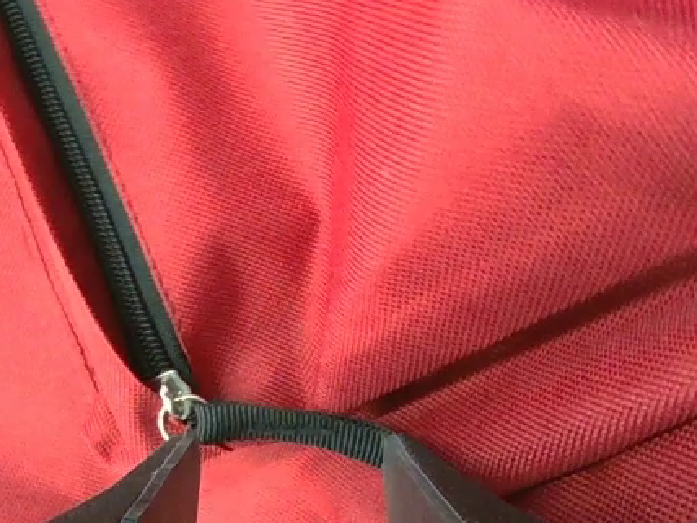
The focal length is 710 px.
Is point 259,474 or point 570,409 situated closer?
point 570,409

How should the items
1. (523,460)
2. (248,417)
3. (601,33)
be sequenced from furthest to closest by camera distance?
1. (248,417)
2. (523,460)
3. (601,33)

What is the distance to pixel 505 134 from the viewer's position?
0.126 m

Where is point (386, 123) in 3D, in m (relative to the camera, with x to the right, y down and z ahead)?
(0.007, -0.027, 0.139)

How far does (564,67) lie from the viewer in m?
0.119

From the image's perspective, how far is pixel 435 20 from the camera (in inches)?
5.11

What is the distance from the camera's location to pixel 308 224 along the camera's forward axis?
165 mm

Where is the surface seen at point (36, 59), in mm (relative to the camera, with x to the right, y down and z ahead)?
(-83, -54, 183)

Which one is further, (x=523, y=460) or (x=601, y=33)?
(x=523, y=460)

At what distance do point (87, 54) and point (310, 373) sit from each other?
0.321 ft

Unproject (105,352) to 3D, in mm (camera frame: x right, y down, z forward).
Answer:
(-62, 23, 174)

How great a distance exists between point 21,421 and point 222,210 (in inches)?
3.60

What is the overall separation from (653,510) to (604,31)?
0.085 meters

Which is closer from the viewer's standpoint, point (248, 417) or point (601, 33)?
point (601, 33)

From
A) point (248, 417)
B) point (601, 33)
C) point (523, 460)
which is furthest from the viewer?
point (248, 417)

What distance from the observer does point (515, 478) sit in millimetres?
140

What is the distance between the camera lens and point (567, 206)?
0.126 m

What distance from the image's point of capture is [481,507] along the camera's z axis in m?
0.096

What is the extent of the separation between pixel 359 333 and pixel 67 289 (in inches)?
3.33

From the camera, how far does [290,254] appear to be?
16.7 cm

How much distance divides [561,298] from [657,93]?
39 mm

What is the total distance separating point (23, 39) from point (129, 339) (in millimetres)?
86

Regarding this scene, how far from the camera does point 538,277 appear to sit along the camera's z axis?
132 mm
